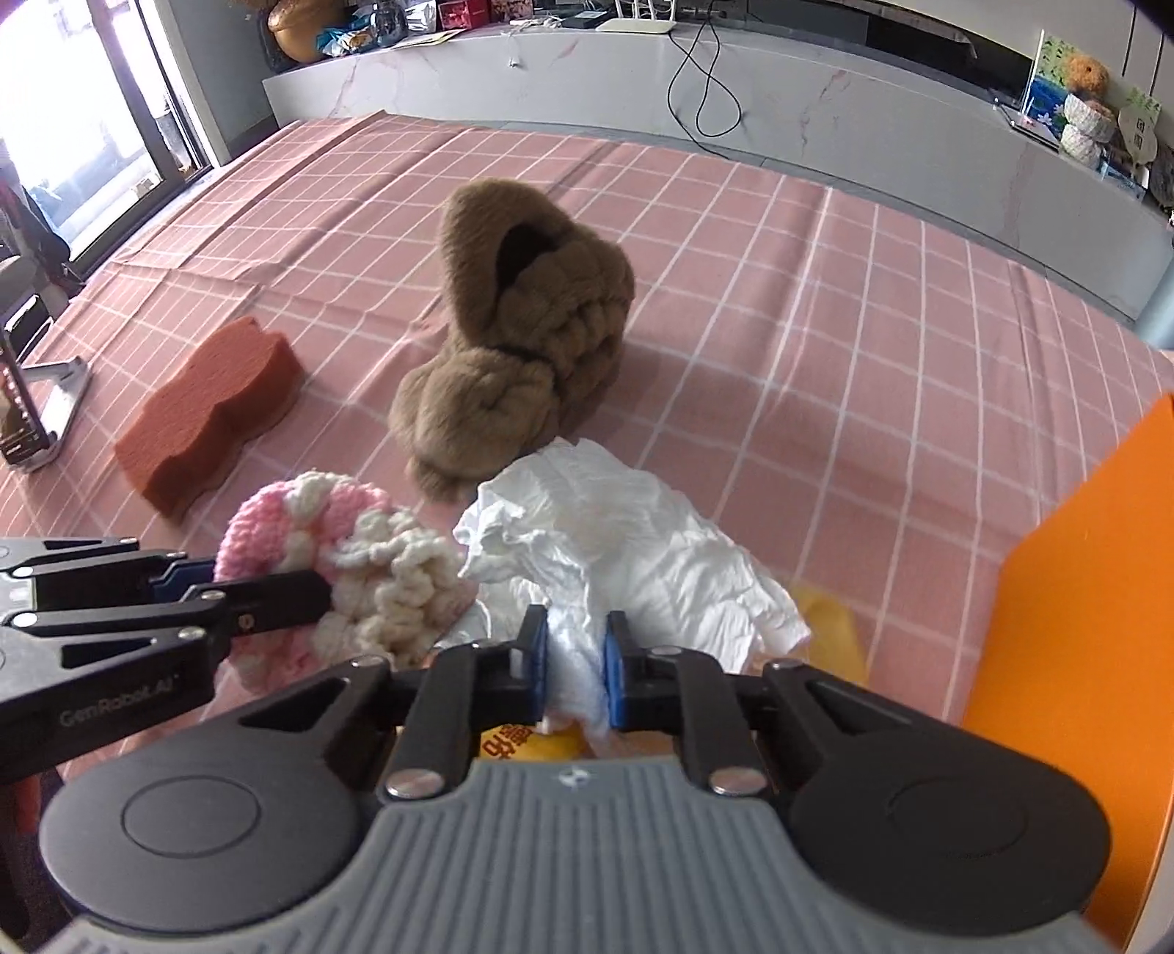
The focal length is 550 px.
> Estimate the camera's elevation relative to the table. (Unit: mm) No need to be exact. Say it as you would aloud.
One hundred ninety-two millimetres.
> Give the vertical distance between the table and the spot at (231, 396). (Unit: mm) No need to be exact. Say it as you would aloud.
Thirty-three millimetres.
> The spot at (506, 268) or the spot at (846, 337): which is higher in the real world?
The spot at (506, 268).
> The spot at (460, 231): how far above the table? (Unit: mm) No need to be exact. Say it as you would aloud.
Ninety-six millimetres.
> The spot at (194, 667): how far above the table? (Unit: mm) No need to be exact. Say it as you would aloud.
Eighty-six millimetres.
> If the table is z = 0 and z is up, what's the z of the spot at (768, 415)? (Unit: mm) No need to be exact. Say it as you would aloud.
Zero millimetres.
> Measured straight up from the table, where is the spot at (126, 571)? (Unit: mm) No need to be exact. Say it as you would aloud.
Seventy-one millimetres.
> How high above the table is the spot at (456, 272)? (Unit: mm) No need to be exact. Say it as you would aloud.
Eighty-four millimetres.
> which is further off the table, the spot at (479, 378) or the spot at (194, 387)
The spot at (479, 378).
